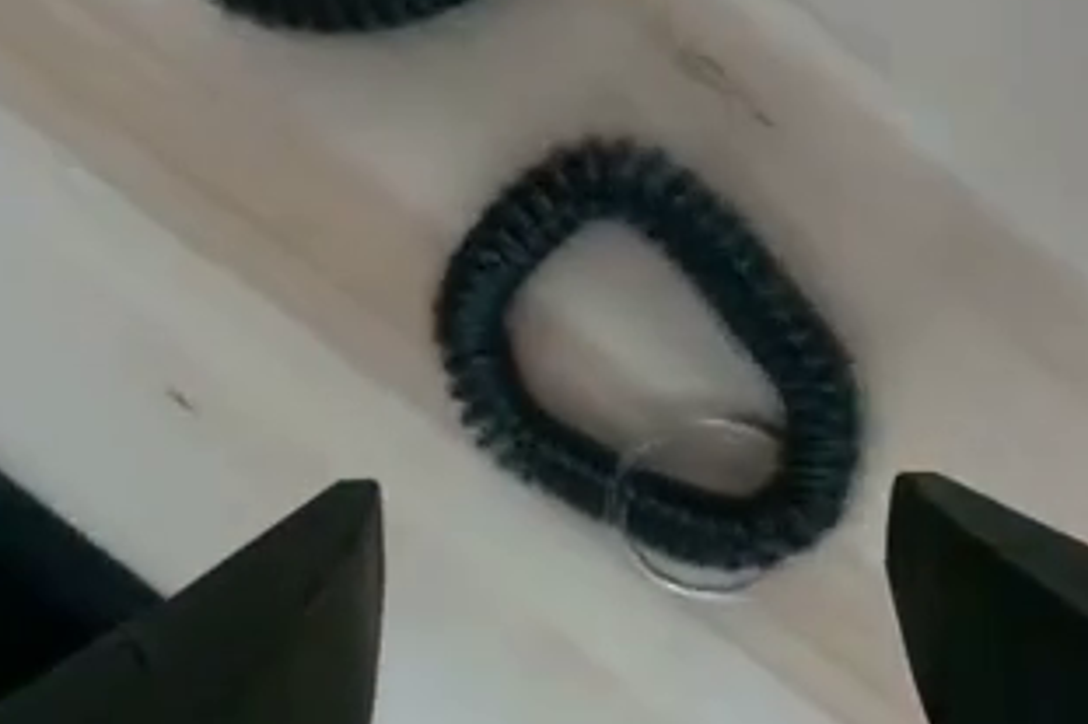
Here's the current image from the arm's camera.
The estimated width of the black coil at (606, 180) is 0.056 metres.
